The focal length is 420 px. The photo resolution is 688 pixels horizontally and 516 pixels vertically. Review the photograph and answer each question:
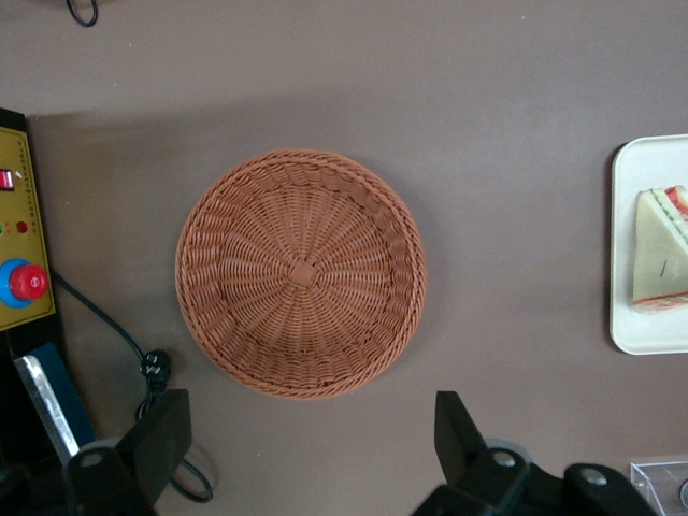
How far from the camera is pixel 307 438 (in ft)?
1.845

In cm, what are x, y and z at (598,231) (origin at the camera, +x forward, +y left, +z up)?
(50.9, -30.9, 3.9)

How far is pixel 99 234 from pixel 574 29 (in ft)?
2.081

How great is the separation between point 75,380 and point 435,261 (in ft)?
1.680

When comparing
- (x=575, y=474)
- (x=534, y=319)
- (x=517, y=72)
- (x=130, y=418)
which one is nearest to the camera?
(x=575, y=474)

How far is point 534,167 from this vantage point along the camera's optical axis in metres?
0.502

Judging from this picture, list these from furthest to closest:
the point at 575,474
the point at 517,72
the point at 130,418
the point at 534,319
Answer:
the point at 130,418
the point at 534,319
the point at 517,72
the point at 575,474

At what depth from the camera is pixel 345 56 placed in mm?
496

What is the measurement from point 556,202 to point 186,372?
52.3 cm

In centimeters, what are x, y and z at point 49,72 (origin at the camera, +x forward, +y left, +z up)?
(51.6, 37.0, 23.8)

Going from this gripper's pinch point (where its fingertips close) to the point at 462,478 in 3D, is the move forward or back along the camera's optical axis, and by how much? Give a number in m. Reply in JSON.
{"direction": "back", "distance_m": 0.067}

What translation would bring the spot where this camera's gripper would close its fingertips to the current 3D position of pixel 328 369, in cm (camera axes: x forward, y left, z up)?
(35.1, 1.1, -7.8)

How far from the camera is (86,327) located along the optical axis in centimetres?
55.8

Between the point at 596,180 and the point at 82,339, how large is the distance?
69.3cm

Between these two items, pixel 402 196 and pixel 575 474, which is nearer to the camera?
pixel 575 474

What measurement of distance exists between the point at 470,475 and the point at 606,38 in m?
0.562

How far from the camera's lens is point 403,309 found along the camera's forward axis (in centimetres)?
48.8

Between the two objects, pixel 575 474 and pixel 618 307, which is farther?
pixel 618 307

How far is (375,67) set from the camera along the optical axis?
19.54 inches

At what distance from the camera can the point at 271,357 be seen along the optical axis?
0.526 meters

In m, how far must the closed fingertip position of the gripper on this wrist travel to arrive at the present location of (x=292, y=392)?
0.352

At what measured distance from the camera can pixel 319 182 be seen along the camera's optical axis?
1.617 ft

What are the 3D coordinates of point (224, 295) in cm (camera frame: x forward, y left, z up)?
(52.6, 15.5, -4.0)

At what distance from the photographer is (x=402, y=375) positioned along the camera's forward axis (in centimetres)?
54.4

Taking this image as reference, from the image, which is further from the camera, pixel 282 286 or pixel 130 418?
pixel 130 418

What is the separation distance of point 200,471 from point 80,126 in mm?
485

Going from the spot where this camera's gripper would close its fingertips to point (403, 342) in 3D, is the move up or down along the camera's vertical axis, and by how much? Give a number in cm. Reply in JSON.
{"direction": "down", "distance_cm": 3.8}
